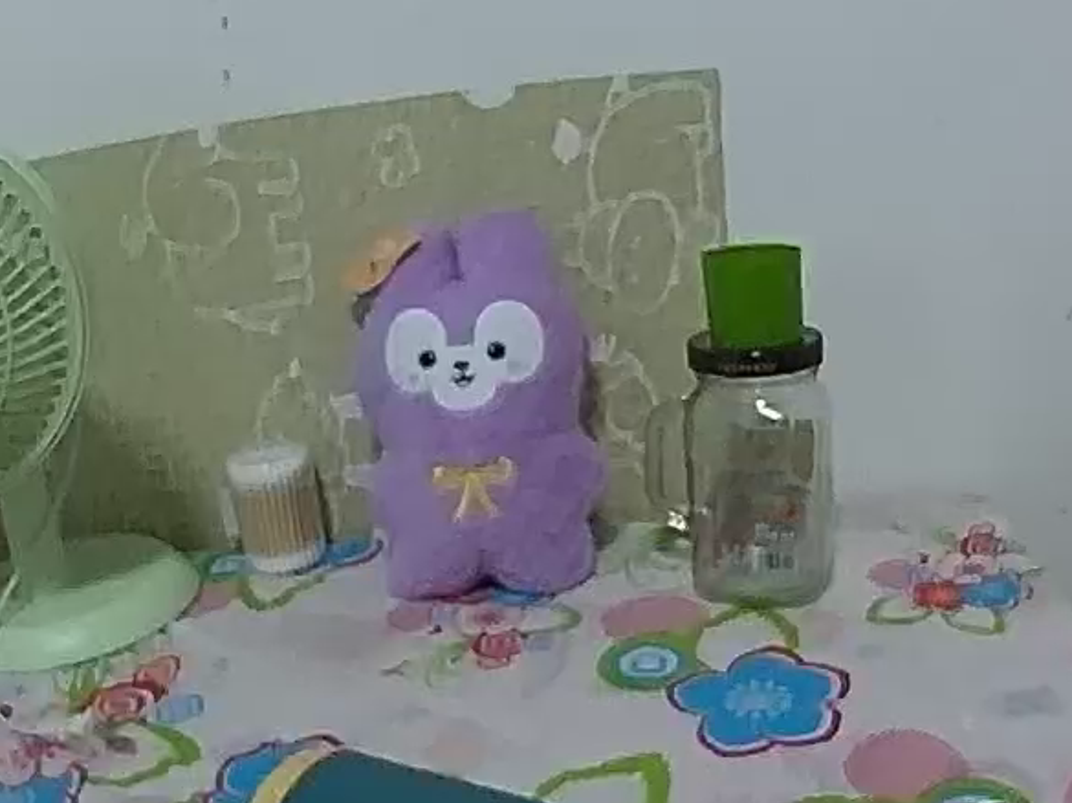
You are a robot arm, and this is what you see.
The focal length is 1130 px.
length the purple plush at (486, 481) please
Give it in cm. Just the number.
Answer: 21.6
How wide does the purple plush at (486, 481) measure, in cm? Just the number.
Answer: 12.3
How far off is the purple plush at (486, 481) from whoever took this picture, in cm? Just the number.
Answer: 62.5
